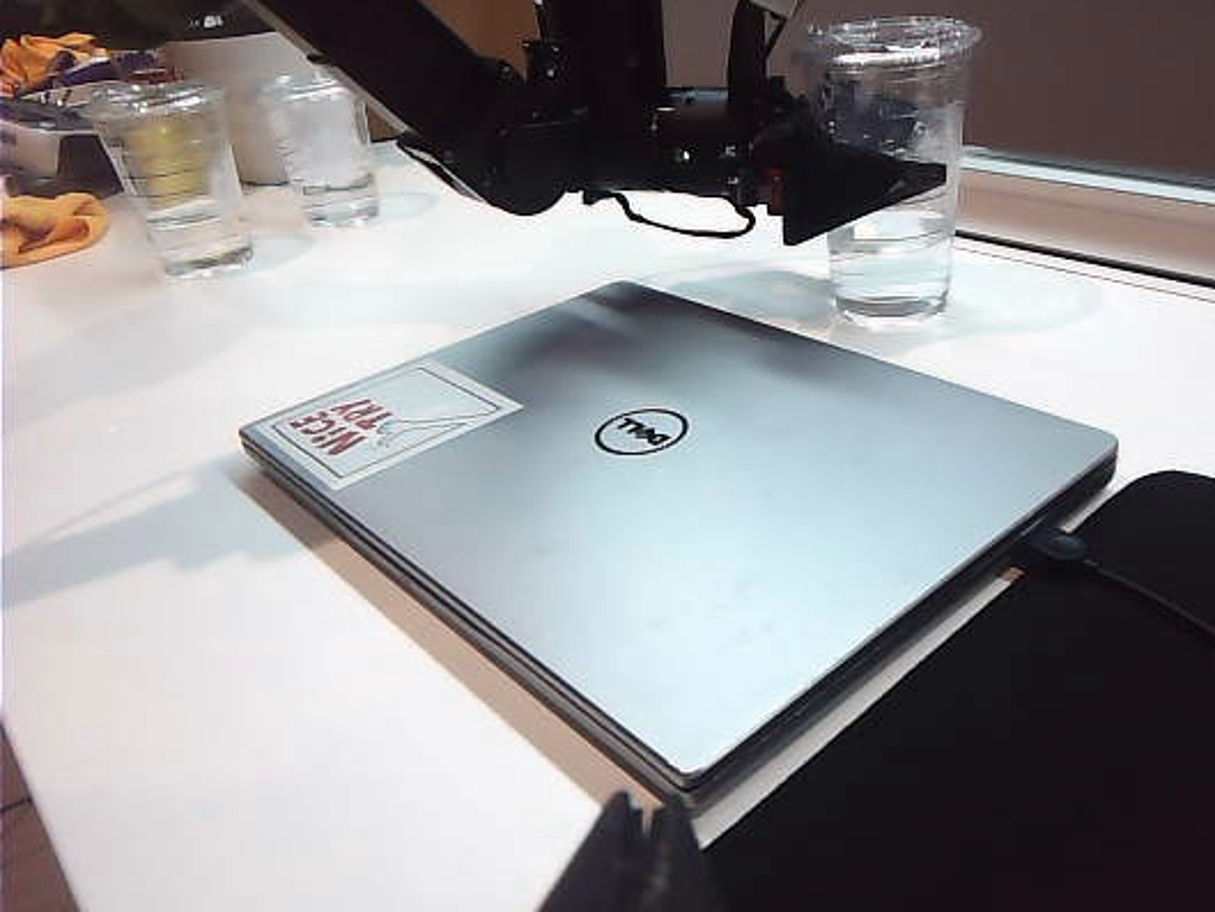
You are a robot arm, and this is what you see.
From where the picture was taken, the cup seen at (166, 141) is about 28 inches away.
